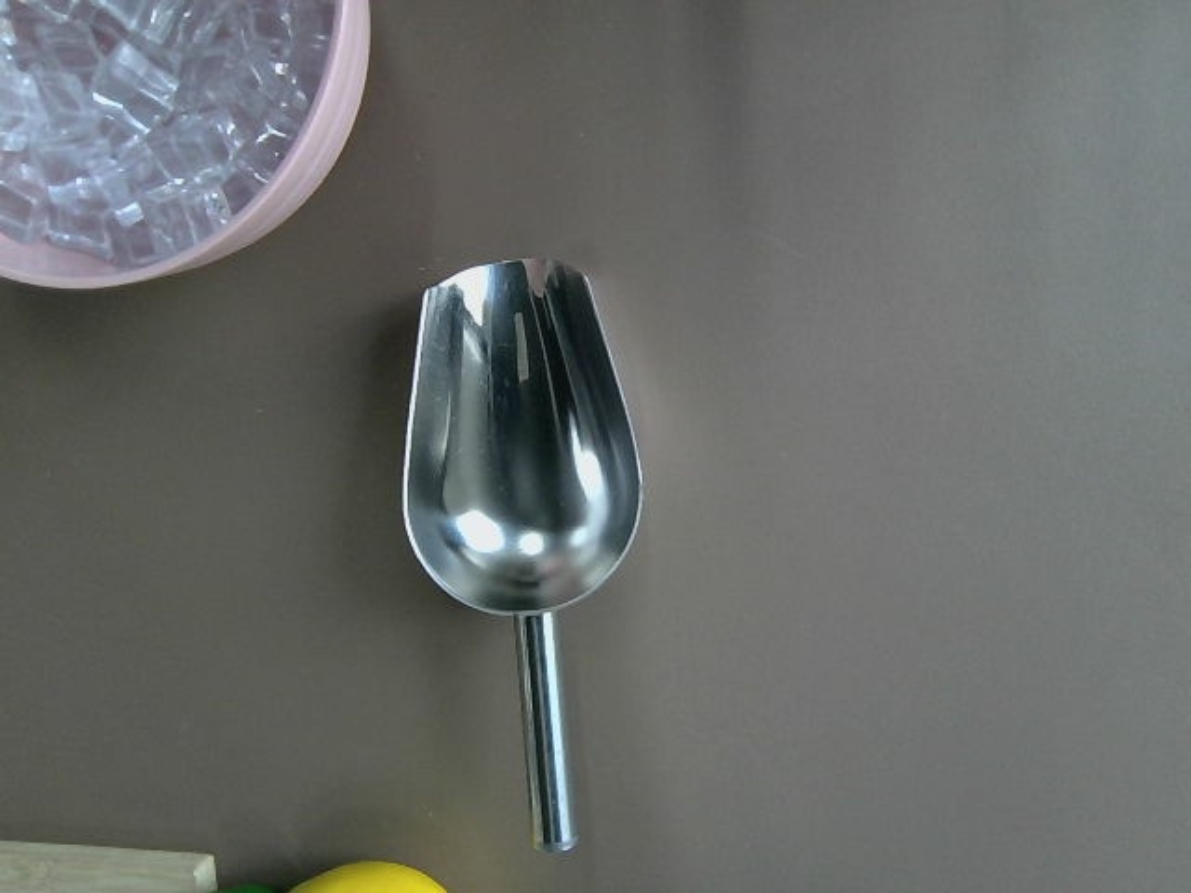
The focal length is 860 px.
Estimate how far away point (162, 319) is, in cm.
39.5
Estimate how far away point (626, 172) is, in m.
0.365
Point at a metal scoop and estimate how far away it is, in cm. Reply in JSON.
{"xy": [523, 473], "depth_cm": 36.3}
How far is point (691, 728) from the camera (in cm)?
38.8
